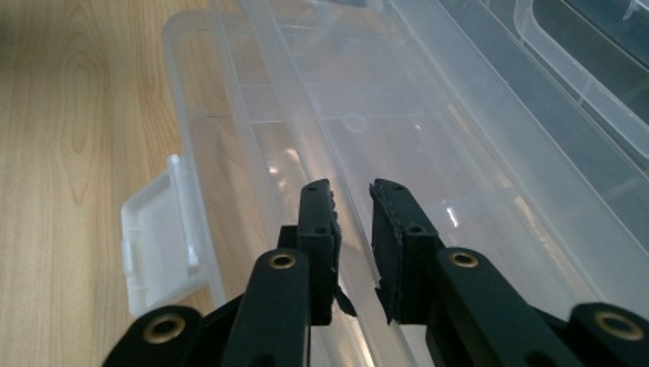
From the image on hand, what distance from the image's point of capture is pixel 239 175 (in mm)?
293

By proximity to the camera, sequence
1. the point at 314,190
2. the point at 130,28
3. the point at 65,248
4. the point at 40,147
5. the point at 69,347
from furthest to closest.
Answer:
the point at 130,28
the point at 40,147
the point at 65,248
the point at 69,347
the point at 314,190

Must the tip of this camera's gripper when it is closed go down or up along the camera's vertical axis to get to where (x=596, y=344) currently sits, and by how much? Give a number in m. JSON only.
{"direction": "down", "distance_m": 0.019}

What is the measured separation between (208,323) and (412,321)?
4.7 cm

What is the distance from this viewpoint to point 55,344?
19.0cm

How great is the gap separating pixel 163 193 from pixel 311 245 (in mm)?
134

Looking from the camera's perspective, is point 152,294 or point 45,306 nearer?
point 152,294

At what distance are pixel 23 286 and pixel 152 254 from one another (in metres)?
0.098

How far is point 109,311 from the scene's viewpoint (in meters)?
0.207

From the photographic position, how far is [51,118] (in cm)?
27.0

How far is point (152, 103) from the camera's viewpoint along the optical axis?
12.19 inches

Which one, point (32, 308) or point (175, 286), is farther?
point (32, 308)

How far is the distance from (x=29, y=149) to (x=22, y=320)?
0.129m

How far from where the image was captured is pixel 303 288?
61mm

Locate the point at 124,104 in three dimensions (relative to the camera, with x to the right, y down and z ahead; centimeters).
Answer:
(-18.0, -7.1, 29.9)

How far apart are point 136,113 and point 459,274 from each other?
31.4 cm

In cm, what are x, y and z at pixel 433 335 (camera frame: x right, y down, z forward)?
(2.4, 3.3, 7.2)

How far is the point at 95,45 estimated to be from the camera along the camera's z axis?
33.0cm

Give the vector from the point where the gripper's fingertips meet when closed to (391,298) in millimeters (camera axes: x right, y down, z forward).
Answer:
(8, 22, -30)

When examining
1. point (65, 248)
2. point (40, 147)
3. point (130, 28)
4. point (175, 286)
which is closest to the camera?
point (175, 286)

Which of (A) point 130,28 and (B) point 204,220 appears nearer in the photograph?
(B) point 204,220

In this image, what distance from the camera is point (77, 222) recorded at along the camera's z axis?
0.230 m

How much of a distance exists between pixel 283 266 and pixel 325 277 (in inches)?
0.56

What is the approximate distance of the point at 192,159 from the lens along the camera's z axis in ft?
0.564

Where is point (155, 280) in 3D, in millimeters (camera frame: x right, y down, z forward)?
(-84, 48, 165)

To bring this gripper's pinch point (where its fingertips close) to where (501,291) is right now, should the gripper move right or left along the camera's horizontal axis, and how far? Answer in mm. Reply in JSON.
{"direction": "right", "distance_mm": 23}

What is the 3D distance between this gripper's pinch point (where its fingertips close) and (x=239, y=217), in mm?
177
